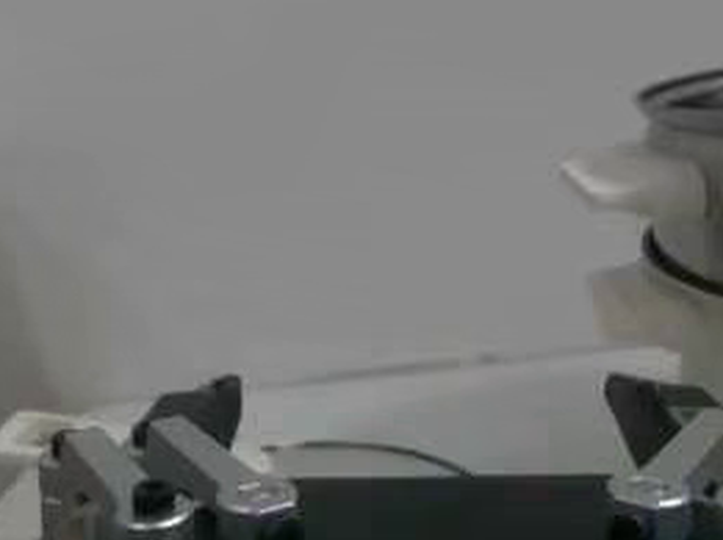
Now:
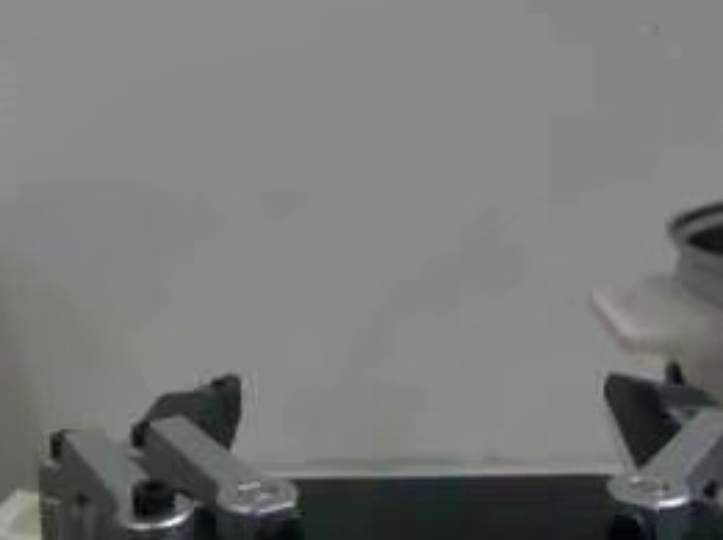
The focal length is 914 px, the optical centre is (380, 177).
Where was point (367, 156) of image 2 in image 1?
[343, 73]
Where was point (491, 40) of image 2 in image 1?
out of view
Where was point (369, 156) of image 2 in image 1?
[346, 73]
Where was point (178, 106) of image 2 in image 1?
[151, 38]
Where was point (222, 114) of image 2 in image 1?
[196, 43]
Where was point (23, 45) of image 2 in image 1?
out of view
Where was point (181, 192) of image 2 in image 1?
[162, 124]
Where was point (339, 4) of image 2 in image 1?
out of view
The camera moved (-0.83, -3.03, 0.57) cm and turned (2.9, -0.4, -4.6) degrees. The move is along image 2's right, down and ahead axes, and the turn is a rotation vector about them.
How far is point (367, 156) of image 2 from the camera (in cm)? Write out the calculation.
Match in image 1: (343, 73)
Lens distortion: small
With the camera's turn undone = (343, 73) rotated by (-2.9, 0.4, 4.6) degrees = (356, 117)
Disparity in y = 117 − 156 = -39 px
Pixels from centre = 117 − 177 = -60 px
Depth = (focal length × move down − pixels from centre × move ahead) ÷ disparity = (914 × (-3.03) − (-60) × 0.57) ÷ (-39) = (-2769.42 − (-34.2)) ÷ (-39) = -2735.22 ÷ (-39) = 70.1 cm
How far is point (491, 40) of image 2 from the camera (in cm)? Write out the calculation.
Match in image 1: out of view, so can't triangulate
Depth by eye ≈ 68.2 cm
